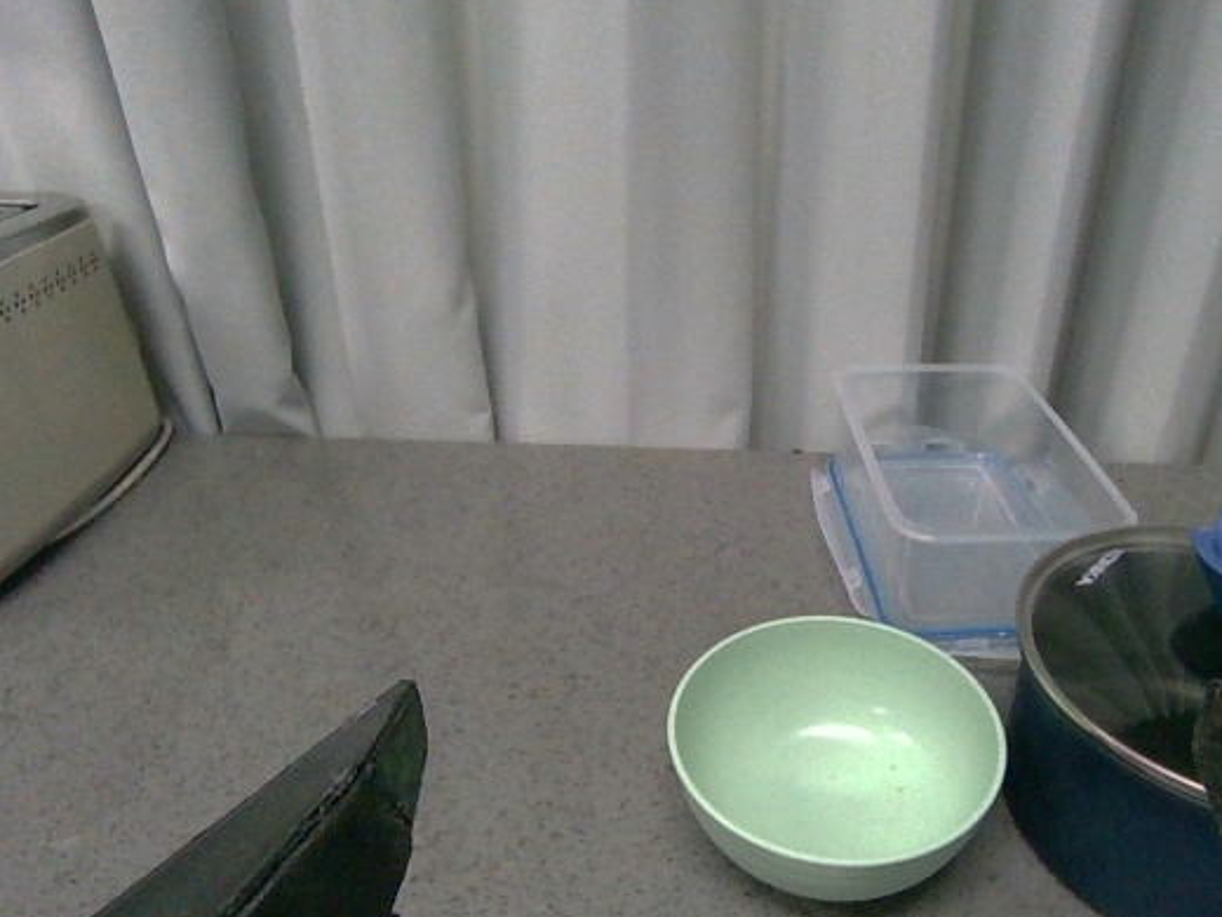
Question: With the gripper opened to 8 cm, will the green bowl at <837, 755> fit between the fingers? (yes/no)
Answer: No.

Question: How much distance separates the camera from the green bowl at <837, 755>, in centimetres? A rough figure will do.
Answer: 44 cm.

